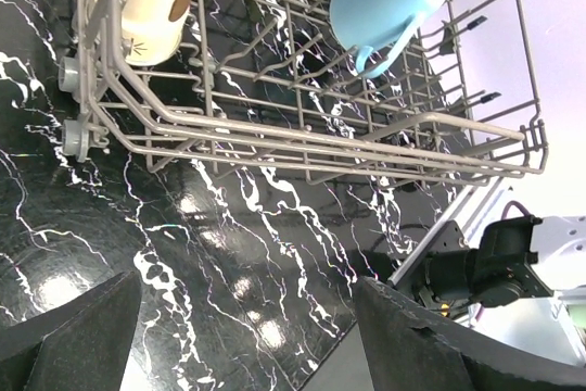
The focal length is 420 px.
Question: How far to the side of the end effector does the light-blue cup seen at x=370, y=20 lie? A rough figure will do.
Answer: Right by 13 centimetres

